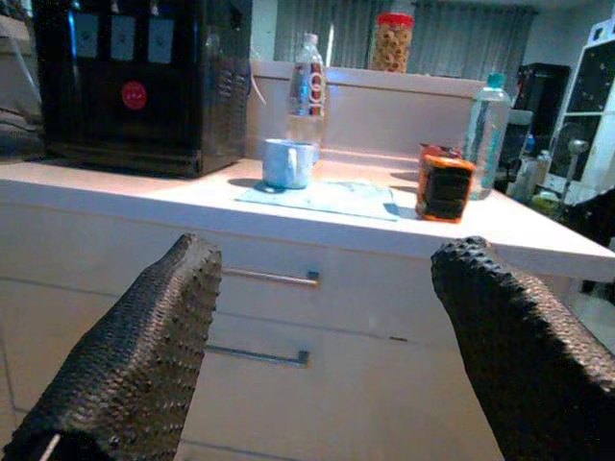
Need to know how much deeper the light blue mug at pixel <287, 164> is than the orange-and-black container at pixel <445, 188>. I need it in centimeters.
9.4
Need to know how much deeper the spot at pixel <389, 70> is than the spot at pixel <225, 222>. I need it in centimeters.
48.6
Need to know how much deeper the blue cloth at pixel <327, 198> is than the spot at pixel <192, 254>. I need it in centimeters.
48.3
Which of the spot at pixel <296, 111> or the spot at pixel <288, 384> is the shorter distance from the camera?
spot at pixel <288, 384>
How far from the camera would you say the spot at pixel <51, 281> is? I need it in centimeters.
54.6
the depth at the spot at pixel <148, 329>? I need it in centimeters.
6.5
How much is the distance from the blue cloth at pixel <327, 198> to the orange-and-black container at pixel <445, 188>? I need it in centimeters.
16.6
